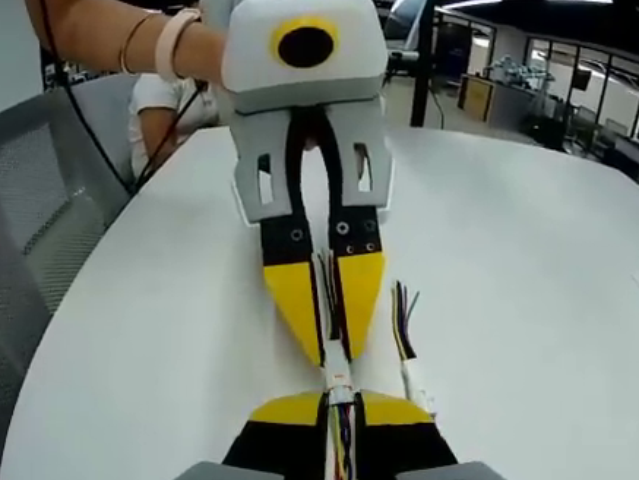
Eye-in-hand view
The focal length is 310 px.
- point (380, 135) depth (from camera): 14.2 centimeters
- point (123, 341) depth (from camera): 16.1 centimeters
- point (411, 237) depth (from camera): 25.5 centimeters
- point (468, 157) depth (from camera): 44.8 centimeters
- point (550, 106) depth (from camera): 381.4 centimeters
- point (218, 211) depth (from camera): 28.6 centimeters
